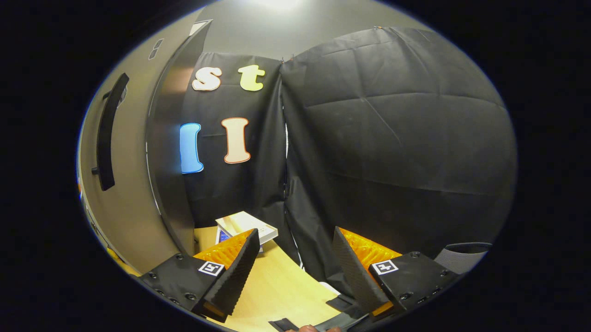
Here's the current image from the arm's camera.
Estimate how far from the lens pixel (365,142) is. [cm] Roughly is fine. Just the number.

50

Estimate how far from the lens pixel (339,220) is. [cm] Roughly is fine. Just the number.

68

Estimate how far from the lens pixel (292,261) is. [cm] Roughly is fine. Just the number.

47

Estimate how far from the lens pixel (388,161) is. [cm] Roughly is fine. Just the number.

44

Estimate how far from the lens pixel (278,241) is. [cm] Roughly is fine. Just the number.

97

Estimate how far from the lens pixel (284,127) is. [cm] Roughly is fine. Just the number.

93

